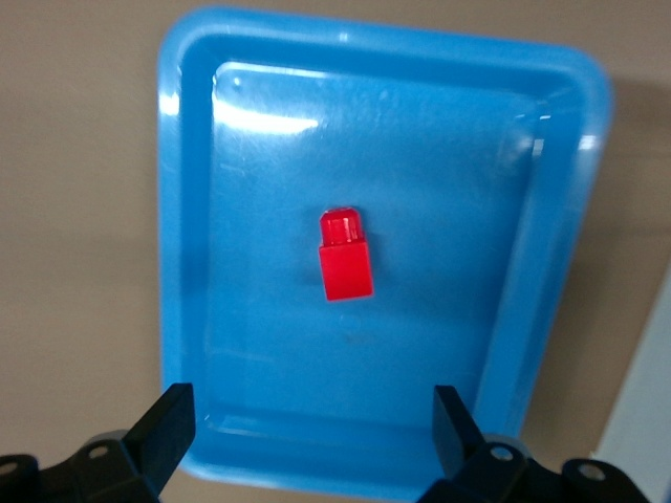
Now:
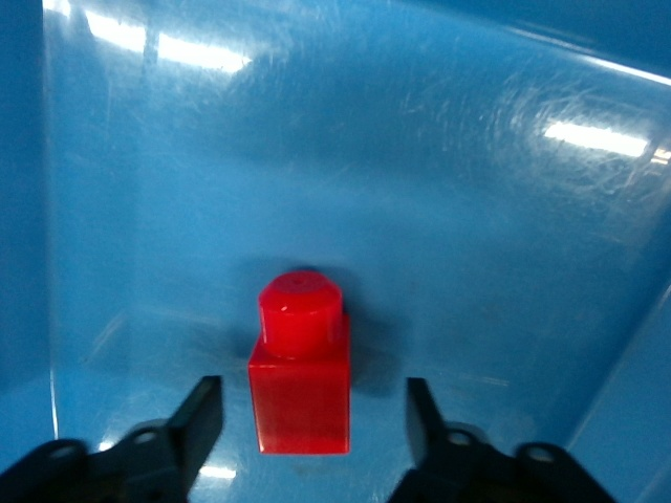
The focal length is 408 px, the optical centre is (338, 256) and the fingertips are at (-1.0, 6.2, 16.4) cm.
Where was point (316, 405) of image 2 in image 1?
[352, 266]
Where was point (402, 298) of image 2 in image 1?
[391, 219]
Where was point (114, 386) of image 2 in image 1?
[242, 294]
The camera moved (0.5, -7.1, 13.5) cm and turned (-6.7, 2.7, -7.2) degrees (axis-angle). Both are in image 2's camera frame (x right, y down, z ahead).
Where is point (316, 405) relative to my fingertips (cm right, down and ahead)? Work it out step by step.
In image 1: (352, 266)
Lens distortion: small
Without the rotation = (352, 266) rotated by (6.7, -2.7, 7.2) degrees = (334, 219)
Shift in y = 219 − 405 = -186 px
Pixels from centre = 219 − 256 = -37 px
Depth = (focal length × move down − pixels from centre × move ahead) / shift = (408 × (-7.1) − (-37) × 13.5) / (-186) = (-2896.8 − (-499.5)) / (-186) = -2397.3 / (-186) = 12.9 cm
Right of the camera = (x − centre x) × depth / focal length = (316 − 338) × 12.9 / 408 = -0.7 cm
Down from the camera = (y − centre y) × depth / focal length = (405 − 256) × 12.9 / 408 = 4.7 cm
From the fingertips = (right, down, depth) − fingertips = (-0.7, 4.7, 12.9) − (-1.0, 6.2, 16.4) = (0.3, -1.5, -3.5) cm
Between the fingers? maybe
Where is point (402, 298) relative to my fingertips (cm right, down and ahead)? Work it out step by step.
In image 1: (391, 219)
Lens distortion: small
Without the rotation = (391, 219) rotated by (6.7, -2.7, 7.2) degrees = (380, 176)
Shift in y = 176 − 298 = -122 px
Pixels from centre = 176 − 256 = -80 px
Depth = (focal length × move down − pixels from centre × move ahead) / shift = (408 × (-7.1) − (-80) × 13.5) / (-122) = (-2896.8 − (-1080)) / (-122) = -1816.8 / (-122) = 14.9 cm
Right of the camera = (x − centre x) × depth / focal length = (402 − 338) × 14.9 / 408 = 2.3 cm
Down from the camera = (y − centre y) × depth / focal length = (298 − 256) × 14.9 / 408 = 1.5 cm
From the fingertips = (right, down, depth) − fingertips = (2.3, 1.5, 14.9) − (-1.0, 6.2, 16.4) = (3.3, -4.7, -1.5) cm
Between the fingers? no
